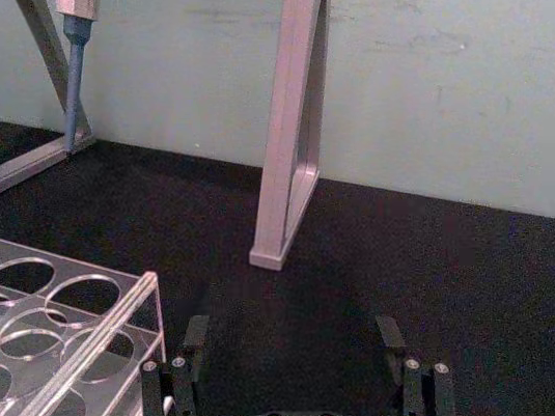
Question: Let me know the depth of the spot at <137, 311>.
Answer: Approx. 19.5 cm.

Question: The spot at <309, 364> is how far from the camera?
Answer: Approx. 24.5 cm.

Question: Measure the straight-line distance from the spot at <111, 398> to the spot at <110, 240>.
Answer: Approx. 19.1 cm.

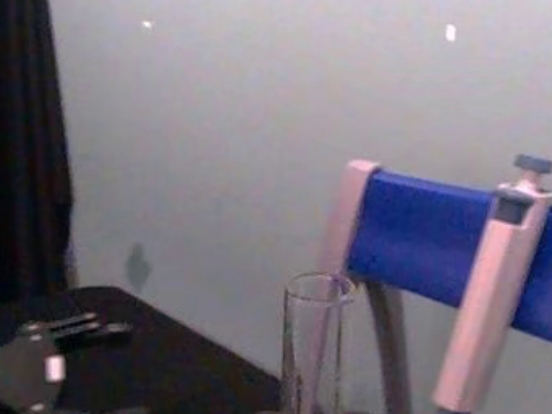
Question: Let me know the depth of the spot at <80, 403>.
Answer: Approx. 62.9 cm.

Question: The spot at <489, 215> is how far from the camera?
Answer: Approx. 32.1 cm.

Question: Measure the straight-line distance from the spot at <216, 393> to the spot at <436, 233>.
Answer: Approx. 36.1 cm.

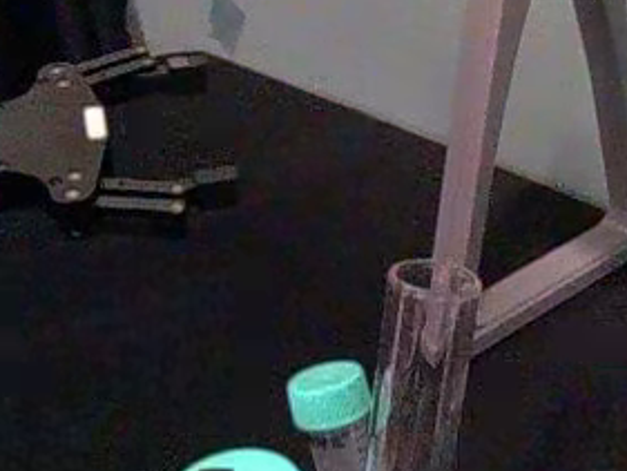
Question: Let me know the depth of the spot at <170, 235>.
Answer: Approx. 37.6 cm.

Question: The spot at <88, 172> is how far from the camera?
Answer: Approx. 37.2 cm.

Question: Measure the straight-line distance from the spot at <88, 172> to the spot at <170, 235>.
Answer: Approx. 4.3 cm.

